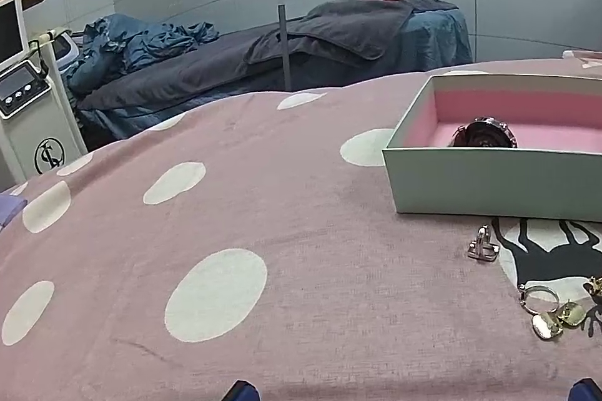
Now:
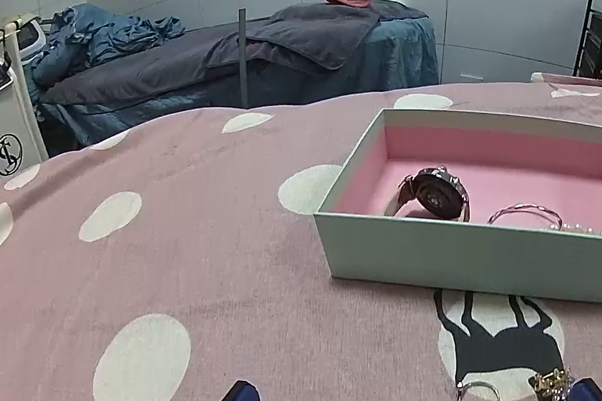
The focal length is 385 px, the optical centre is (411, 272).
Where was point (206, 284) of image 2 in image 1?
[279, 222]
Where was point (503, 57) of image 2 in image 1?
[534, 44]
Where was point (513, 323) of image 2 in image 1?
[565, 242]
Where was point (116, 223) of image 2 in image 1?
[181, 187]
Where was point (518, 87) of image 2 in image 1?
[552, 62]
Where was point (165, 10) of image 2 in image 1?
[197, 16]
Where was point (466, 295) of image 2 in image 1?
[521, 221]
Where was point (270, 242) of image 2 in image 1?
[337, 188]
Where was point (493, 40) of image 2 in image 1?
[523, 29]
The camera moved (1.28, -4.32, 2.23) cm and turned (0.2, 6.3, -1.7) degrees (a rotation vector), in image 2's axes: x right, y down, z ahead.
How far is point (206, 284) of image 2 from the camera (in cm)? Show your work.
Match in image 1: (279, 222)
Lens distortion: too large to triangulate
Depth ≈ 21.5 cm
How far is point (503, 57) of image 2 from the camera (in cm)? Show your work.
Match in image 1: (534, 44)
Lens distortion: too large to triangulate
Depth ≈ 121.7 cm
